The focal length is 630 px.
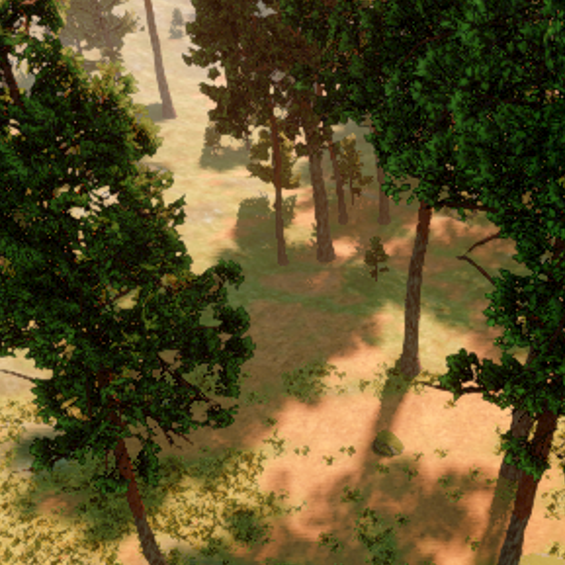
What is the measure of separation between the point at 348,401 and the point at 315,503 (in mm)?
7747

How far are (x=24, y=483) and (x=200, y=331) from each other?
19554mm

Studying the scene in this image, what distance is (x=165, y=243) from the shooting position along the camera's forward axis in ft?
58.0

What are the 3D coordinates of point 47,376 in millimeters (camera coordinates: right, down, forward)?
(-14242, 6054, 38367)

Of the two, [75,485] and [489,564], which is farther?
[75,485]

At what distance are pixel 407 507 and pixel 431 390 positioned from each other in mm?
9178

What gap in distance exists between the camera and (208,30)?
4282 centimetres

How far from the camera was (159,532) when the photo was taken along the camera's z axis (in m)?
28.6

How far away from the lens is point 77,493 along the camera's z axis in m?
30.5

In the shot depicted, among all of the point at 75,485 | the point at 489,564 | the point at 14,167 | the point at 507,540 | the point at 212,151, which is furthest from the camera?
the point at 212,151

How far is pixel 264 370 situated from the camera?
39103 millimetres

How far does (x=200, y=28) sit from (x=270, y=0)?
18.9 feet

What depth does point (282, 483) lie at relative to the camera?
103ft

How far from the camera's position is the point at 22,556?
26.6m

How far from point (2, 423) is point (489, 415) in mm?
27287

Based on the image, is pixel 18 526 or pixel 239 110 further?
pixel 239 110

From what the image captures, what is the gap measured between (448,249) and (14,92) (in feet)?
140

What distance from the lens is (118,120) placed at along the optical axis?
47.9 ft

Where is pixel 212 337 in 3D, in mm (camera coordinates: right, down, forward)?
(-1962, 1705, 17831)

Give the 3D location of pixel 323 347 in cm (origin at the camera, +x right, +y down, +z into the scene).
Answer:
(276, 455, 4088)

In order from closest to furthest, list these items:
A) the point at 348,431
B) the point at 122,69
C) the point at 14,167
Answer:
1. the point at 14,167
2. the point at 122,69
3. the point at 348,431

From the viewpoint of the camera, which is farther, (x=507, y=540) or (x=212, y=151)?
(x=212, y=151)

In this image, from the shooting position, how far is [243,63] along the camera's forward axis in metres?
41.1
